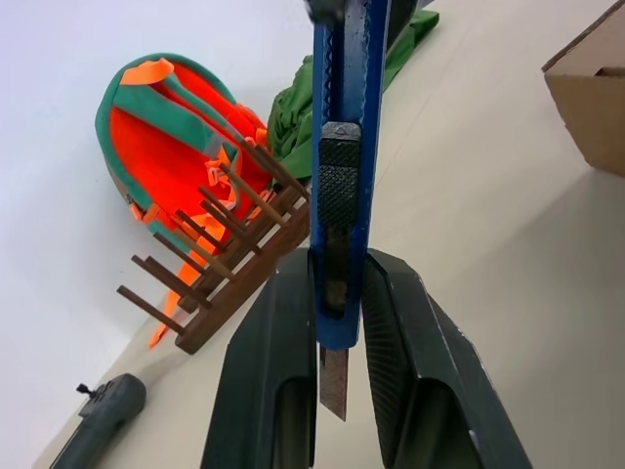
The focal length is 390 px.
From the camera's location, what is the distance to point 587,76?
0.148 m

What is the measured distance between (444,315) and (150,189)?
0.489 m

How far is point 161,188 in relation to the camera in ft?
1.641

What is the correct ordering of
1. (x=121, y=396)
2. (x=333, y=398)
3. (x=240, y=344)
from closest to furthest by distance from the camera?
(x=240, y=344) < (x=333, y=398) < (x=121, y=396)

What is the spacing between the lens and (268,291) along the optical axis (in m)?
0.075

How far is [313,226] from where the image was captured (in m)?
0.087

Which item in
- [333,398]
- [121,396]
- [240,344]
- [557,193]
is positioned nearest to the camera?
[240,344]

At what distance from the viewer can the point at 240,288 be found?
14.92 inches

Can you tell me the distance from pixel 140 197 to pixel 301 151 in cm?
21.3

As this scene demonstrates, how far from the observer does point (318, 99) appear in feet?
0.257

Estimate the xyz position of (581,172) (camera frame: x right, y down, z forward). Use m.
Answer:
(0.140, -0.033, 0.197)

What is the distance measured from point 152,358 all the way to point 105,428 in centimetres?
12.4

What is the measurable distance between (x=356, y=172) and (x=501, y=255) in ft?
0.480

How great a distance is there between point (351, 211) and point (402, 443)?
0.147 feet

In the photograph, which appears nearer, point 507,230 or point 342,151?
point 342,151

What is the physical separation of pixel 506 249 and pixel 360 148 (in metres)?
0.148

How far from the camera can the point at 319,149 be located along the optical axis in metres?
0.078

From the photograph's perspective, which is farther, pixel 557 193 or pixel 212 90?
pixel 212 90

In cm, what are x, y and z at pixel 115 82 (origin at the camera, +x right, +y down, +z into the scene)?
(-23.9, -18.8, 46.6)

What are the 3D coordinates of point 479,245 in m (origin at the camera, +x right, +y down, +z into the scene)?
(0.092, 0.005, 0.209)

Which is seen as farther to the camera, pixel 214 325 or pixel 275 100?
pixel 275 100

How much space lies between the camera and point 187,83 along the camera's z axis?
0.521 m

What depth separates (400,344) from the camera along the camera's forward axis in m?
0.064
